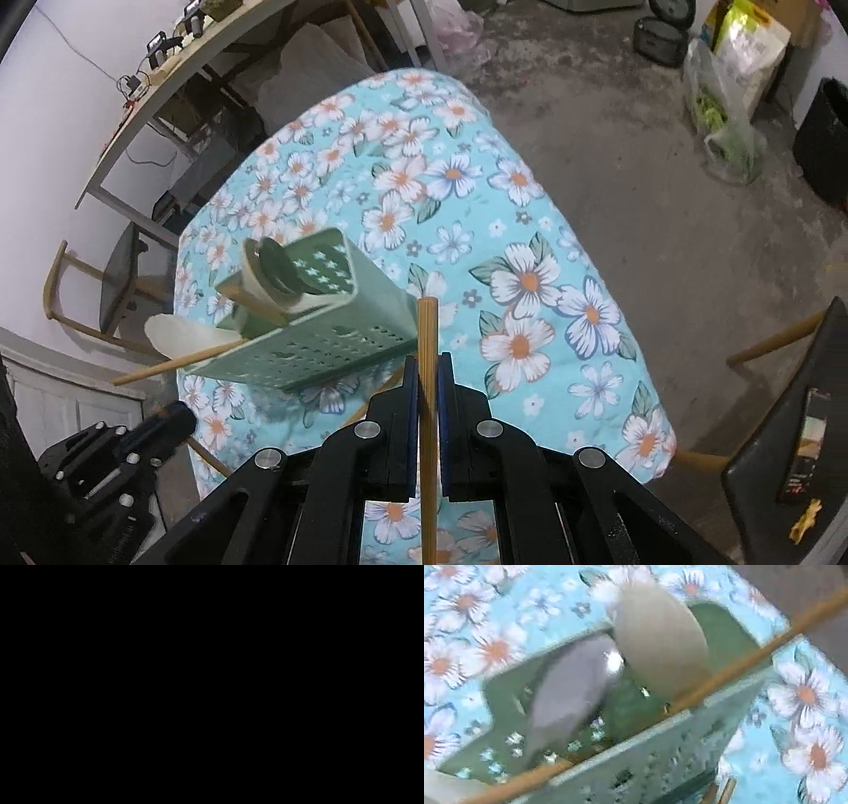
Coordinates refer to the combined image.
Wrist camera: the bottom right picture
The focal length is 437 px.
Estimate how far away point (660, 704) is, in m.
0.202
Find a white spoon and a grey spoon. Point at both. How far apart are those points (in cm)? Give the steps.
White spoon: at (659, 638), depth: about 18.0 cm
Grey spoon: at (567, 695), depth: about 19.9 cm
Offset in the image plane: about 4.8 cm
Depth offset = 19.9 - 18.0 = 1.9 cm
Straight-line distance = sqrt(offset in the image plane^2 + depth offset^2) = sqrt(4.8^2 + 1.9^2) = 5.2 cm
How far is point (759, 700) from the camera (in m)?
0.362
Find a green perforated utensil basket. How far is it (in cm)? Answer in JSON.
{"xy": [602, 773], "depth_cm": 19.4}
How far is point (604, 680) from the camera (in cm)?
19.5
